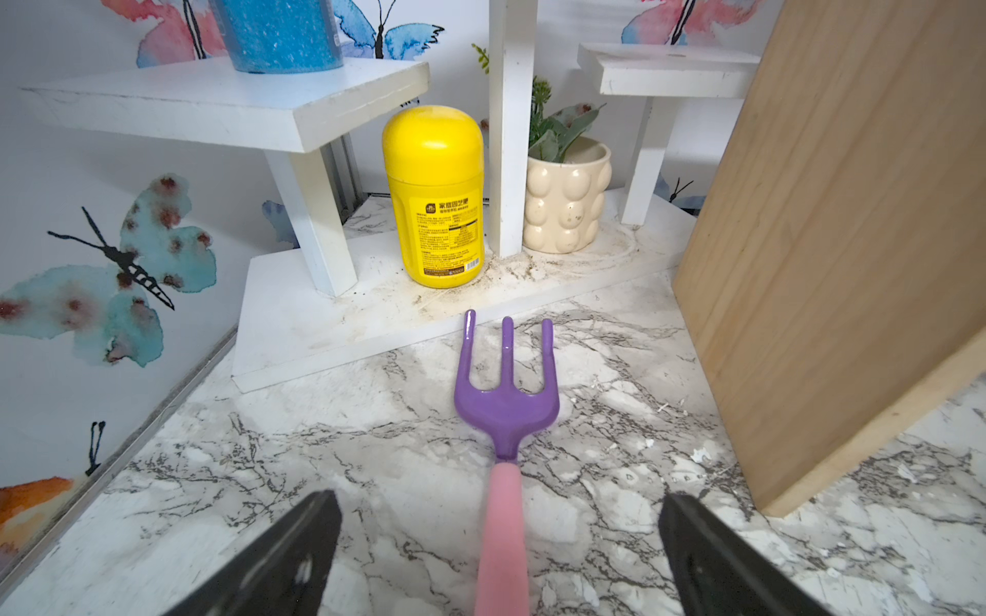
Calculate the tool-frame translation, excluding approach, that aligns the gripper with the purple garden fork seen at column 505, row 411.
right 0.5 cm, then down 6.3 cm
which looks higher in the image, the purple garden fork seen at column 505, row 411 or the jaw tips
the purple garden fork seen at column 505, row 411
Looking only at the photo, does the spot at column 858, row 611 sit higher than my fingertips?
no
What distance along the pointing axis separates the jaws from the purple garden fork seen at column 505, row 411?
10.7 cm
